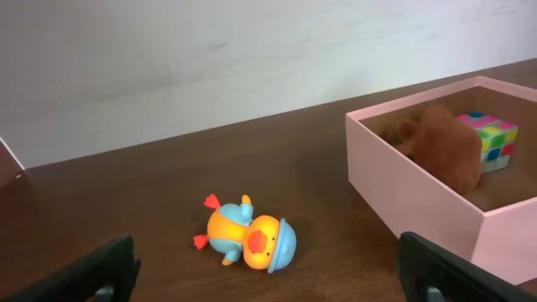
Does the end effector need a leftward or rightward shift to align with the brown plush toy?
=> Right, that's it.
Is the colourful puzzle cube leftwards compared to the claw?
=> No.
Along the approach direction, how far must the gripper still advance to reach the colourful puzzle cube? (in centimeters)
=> About 21.6 centimeters.
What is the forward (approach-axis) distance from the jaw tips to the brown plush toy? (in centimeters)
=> The brown plush toy is 18.6 centimeters ahead.
